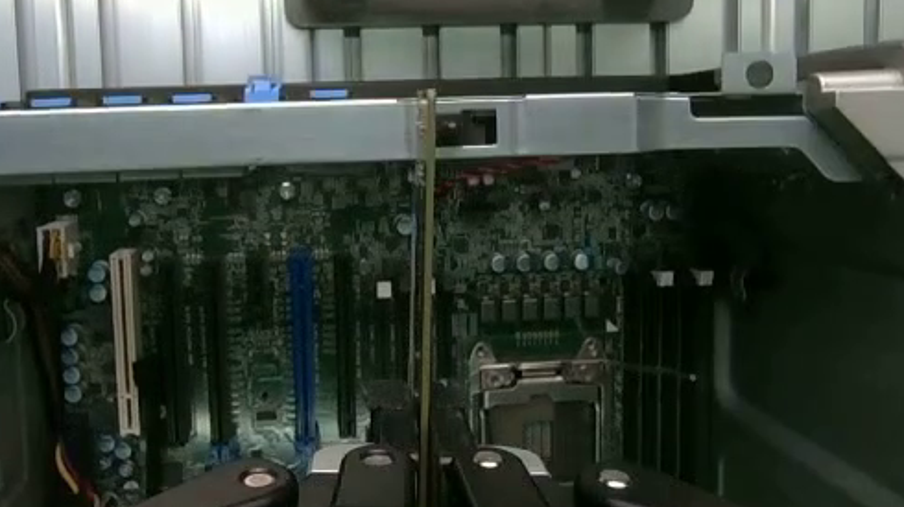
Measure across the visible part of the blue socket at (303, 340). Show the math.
Physical size ≈ 10.5 cm
Opposite edges: (303, 246), (303, 458)
Size in pixels = 458 - 246 = 212 px
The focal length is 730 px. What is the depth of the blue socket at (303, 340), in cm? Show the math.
Distance = focal length × physical size / size in pixels = 730 × 10.5 / 212 = 36.2 cm
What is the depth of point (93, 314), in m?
0.346
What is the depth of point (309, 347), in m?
0.355
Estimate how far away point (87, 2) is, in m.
0.352
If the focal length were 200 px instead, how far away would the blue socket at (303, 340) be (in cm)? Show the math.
Distance = focal length × physical size / size in pixels = 200 × 10.5 / 212 = 9.9 cm
